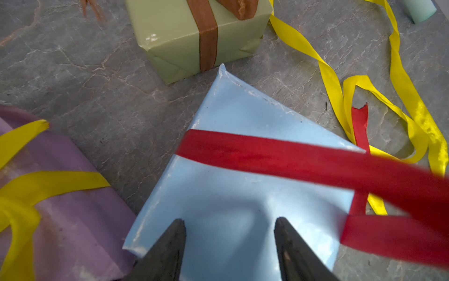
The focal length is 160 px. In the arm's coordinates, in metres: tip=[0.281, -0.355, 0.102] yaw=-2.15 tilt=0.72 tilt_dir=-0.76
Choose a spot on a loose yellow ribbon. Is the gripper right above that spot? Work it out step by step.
Loose yellow ribbon: pixel (300, 45)
Going straight down, the gripper lands at: (214, 205)
Error right in the image ≈ 0.112 m
Error up in the image ≈ 0.193 m
Image right, in the arm's axes = (cos(yaw), sin(yaw)) = (cos(-2.15), sin(-2.15)) = (-0.547, -0.837)
Image up, in the arm's axes = (-sin(yaw), cos(yaw)) = (0.837, -0.547)
Move = error right · image right + error up · image up = 0.112 · (-0.547, -0.837) + 0.193 · (0.837, -0.547) = (0.100, -0.199) m
Target = tip + move = (0.281, -0.355) + (0.100, -0.199) = (0.381, -0.554) m
Length of the move = √(0.100² + (-0.199)²) = 0.223 m
Lined up (within 0.02 m)? 0.223 ≥ 0.02, so no
